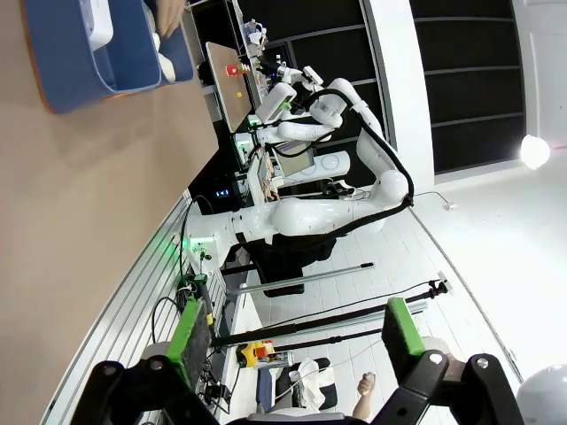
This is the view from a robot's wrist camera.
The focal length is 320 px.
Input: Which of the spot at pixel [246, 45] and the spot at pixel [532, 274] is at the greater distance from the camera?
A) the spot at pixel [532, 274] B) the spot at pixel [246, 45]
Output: B)
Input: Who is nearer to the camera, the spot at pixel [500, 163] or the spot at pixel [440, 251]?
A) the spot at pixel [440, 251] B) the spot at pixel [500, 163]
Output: A)
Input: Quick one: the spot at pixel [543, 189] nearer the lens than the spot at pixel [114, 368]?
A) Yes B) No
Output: B)
